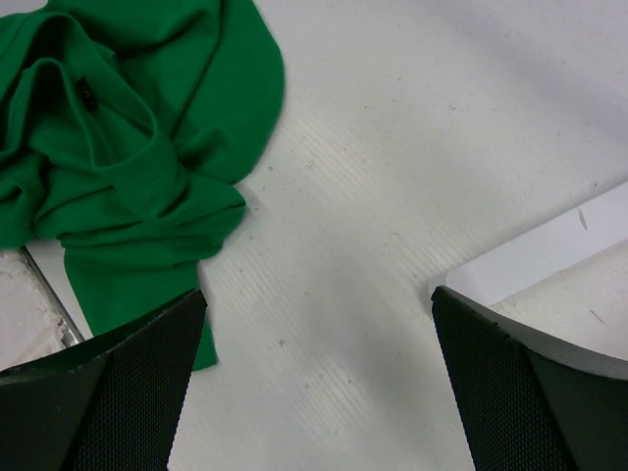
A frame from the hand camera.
The z-distance from the camera to the point at (294,340) is 25.3cm.
From where the picture was taken, the point at (393,346) is about 24.2cm away.
From where the picture was taken, the point at (294,227) is about 26.5cm away.
From the lens, the point at (365,285) is about 25.1cm away.
